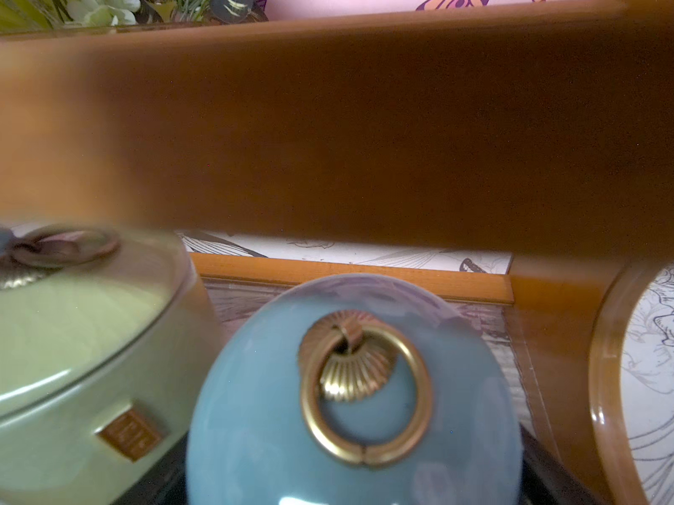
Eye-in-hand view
Pick the farther one: the blue canister at [256, 437] or pixel [615, 313].
[A] pixel [615, 313]
[B] the blue canister at [256, 437]
Answer: [A] pixel [615, 313]
Estimate the camera's range to pixel [106, 418].
[A] 17 cm
[B] 4 cm
[C] 9 cm
Answer: [C] 9 cm
How much distance separates the camera from pixel [36, 339]?
[A] 6 cm
[B] 3 cm
[C] 8 cm
[D] 4 cm
Answer: [C] 8 cm
depth from camera for pixel [493, 324]
[A] 8 cm
[B] 12 cm
[C] 29 cm
[D] 18 cm
Answer: [D] 18 cm
